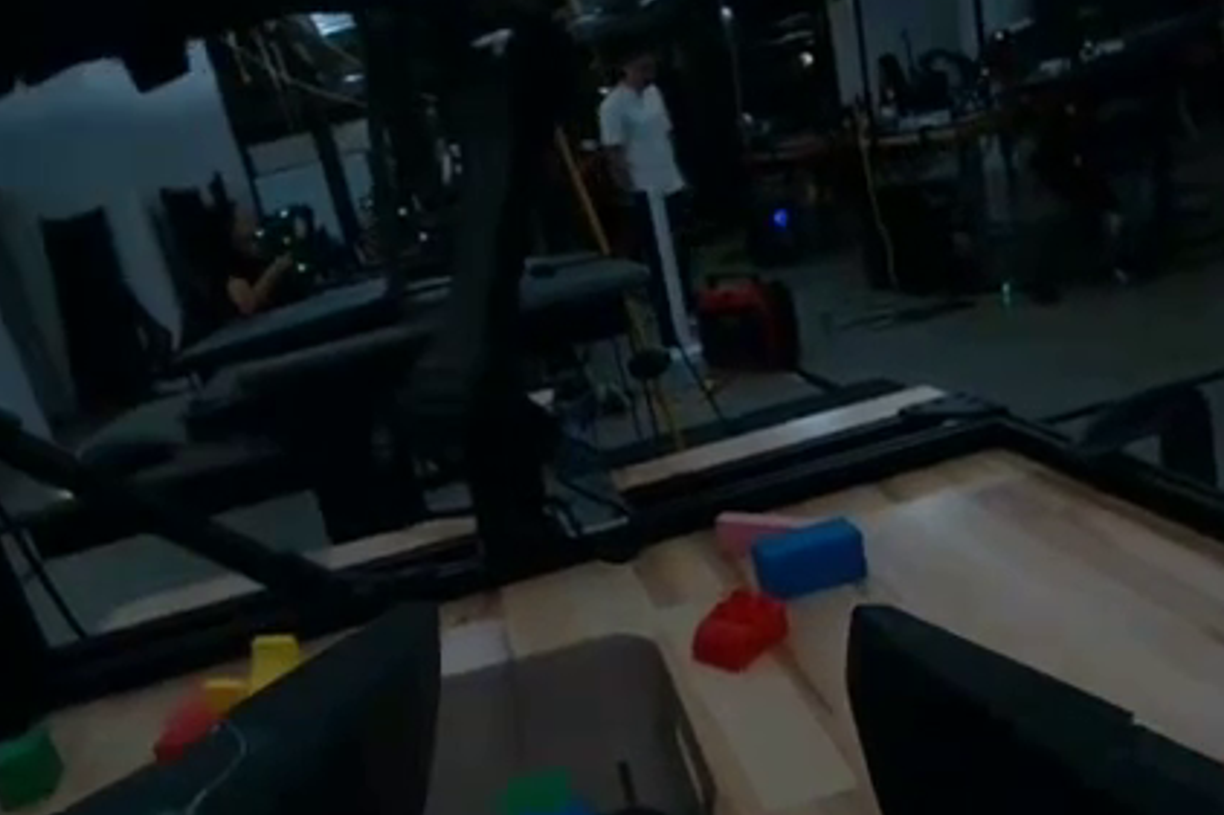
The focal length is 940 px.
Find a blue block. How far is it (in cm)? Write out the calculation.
Location: (807, 561)
Opposite edges: (755, 573), (862, 545)
Span in the image = √((862 - 755)² + (573 - 545)²) = 111 px
Physical span ≈ 6.5 cm
Distance = focal length · physical span / span in the image = 940 · 6.5 / 111 = 55.0 cm
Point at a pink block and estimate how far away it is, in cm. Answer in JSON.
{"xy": [743, 529], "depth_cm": 61.9}
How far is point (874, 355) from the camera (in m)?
4.04
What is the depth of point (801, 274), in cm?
523.8
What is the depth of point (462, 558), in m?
0.70
